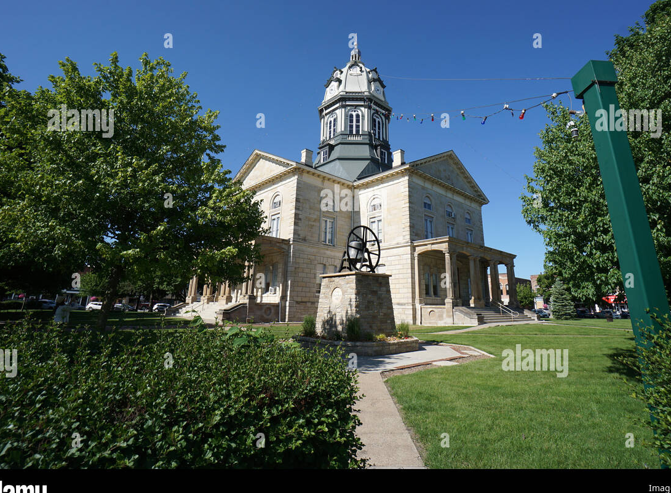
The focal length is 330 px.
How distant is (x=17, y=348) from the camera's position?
4.12 meters

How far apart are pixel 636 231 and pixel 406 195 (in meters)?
27.3

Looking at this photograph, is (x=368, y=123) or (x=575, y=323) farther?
(x=368, y=123)

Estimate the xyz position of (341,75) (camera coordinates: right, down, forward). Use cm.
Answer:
(97, -2315, 4321)

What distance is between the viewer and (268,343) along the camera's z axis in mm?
5572

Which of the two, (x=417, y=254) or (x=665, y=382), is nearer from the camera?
(x=665, y=382)

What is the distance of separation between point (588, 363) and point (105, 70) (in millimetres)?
21094

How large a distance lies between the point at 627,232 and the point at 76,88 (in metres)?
16.8

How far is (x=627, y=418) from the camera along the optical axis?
600 cm

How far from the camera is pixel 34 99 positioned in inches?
534

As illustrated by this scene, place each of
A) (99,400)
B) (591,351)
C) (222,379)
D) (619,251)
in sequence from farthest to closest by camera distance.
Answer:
1. (591,351)
2. (619,251)
3. (222,379)
4. (99,400)

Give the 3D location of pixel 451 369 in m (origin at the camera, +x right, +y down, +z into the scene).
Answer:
(3.68, 3.84, 10.36)

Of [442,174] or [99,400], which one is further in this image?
[442,174]

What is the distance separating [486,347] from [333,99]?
3646cm

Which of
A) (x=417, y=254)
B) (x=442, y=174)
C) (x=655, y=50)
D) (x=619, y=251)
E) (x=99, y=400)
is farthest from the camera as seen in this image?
(x=442, y=174)

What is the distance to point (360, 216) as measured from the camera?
35.2 m

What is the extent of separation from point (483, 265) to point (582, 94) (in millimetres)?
32469

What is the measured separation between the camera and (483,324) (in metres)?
26.2

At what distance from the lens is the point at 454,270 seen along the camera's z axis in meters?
30.7

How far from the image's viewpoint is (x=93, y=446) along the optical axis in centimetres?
233

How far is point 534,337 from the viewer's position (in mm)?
17842

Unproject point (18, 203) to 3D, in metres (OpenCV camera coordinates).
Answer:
(-10.84, -1.52, 11.89)

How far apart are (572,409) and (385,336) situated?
27.7ft
